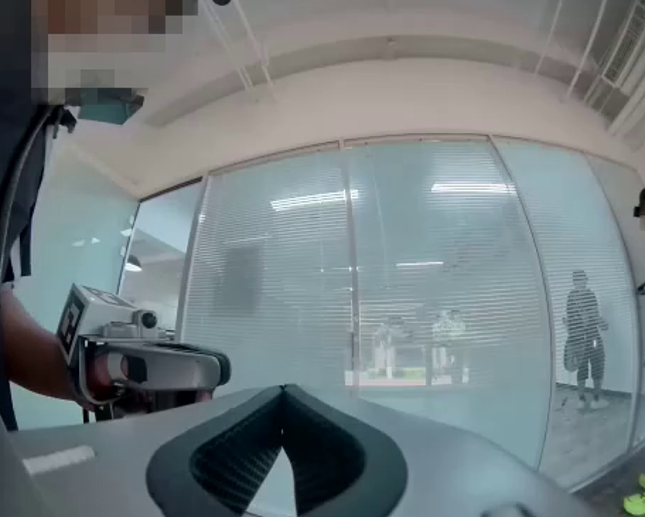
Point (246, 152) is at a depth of 1.695 meters.
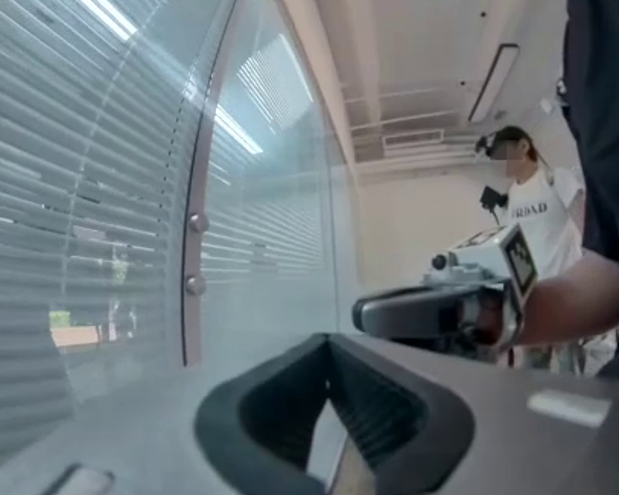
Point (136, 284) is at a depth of 0.259 meters.
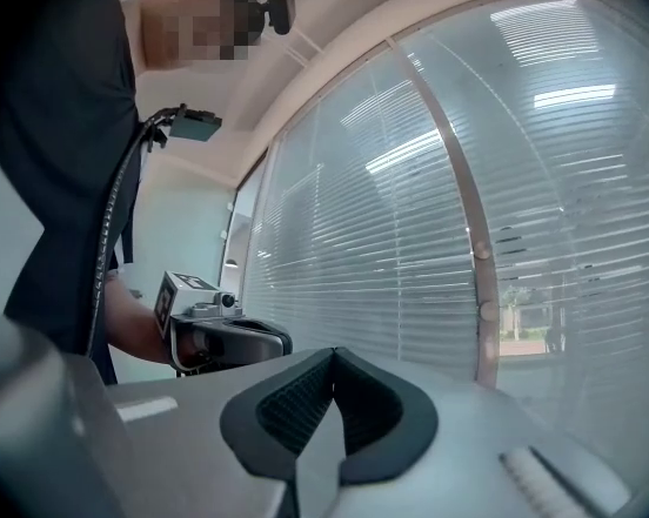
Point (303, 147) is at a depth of 0.886 meters.
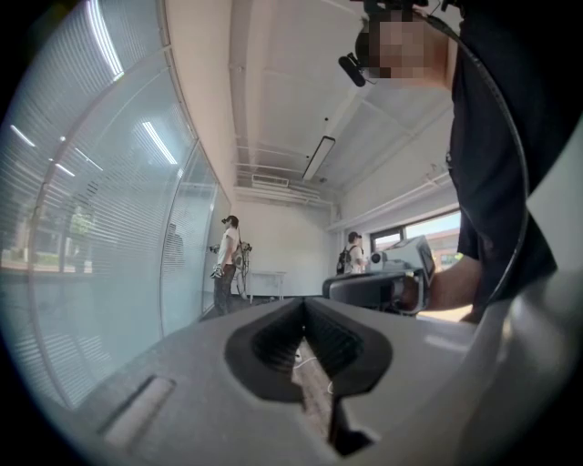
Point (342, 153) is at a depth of 3.196 meters.
